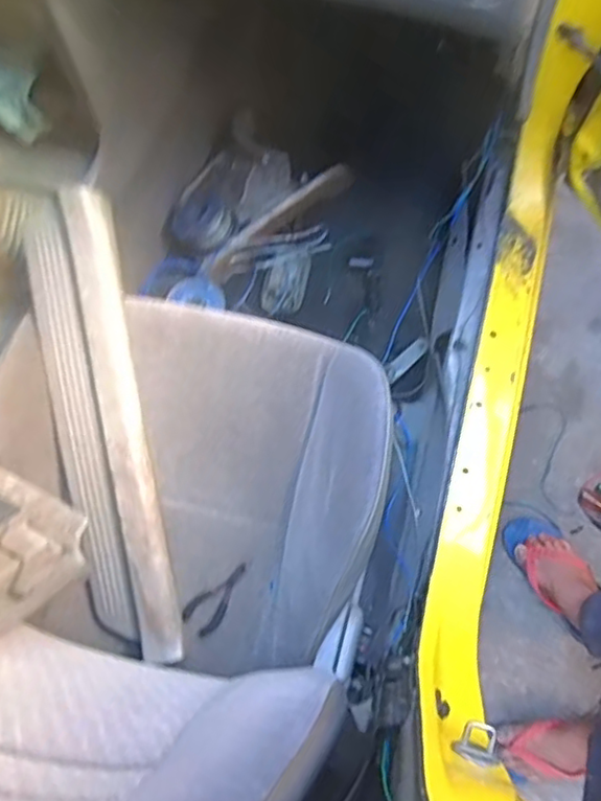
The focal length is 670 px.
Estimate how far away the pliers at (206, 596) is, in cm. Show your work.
Edges: (186, 622), (246, 562)
Real size across the view ≈ 11.2 cm
Size in pixels = √((246 − 186)² + (622 − 562)²) = 85 px
Depth = focal length × real size / size in pixels = 670 × 11.2 / 85 = 88.3 cm
